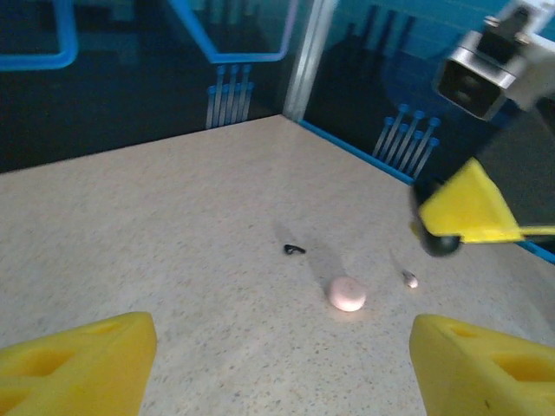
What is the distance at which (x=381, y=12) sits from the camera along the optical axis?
2.341 ft

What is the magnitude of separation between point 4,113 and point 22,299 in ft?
0.872

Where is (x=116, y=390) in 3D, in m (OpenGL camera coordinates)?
(-0.035, -0.040, -0.073)

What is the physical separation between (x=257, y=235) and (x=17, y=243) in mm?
291

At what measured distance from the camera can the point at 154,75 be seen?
58.0cm

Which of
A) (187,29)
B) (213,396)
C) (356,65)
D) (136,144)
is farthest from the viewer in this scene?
(356,65)

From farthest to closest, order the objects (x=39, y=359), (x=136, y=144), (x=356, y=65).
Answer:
(x=356, y=65) > (x=136, y=144) > (x=39, y=359)

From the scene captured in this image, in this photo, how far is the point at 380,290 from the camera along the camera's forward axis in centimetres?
45.5

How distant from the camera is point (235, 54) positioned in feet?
2.266

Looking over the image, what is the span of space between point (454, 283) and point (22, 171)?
661 mm

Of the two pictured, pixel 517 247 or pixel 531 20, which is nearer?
pixel 531 20

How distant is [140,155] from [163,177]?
7.7 cm

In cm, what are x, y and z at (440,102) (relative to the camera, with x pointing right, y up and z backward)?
(34.0, 21.8, -69.7)

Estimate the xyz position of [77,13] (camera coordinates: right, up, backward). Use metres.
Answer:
(-0.269, 0.261, -0.450)

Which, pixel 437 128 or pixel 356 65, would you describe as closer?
pixel 437 128

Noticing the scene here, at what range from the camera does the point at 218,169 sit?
0.612 meters

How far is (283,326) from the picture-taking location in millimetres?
378

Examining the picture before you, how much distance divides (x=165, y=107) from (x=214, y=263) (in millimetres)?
351

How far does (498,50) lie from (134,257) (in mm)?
399

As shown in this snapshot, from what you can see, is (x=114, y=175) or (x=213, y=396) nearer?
(x=213, y=396)

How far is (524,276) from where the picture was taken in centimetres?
55.6

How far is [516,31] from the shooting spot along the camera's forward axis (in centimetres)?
17.8

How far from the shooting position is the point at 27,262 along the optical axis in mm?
369
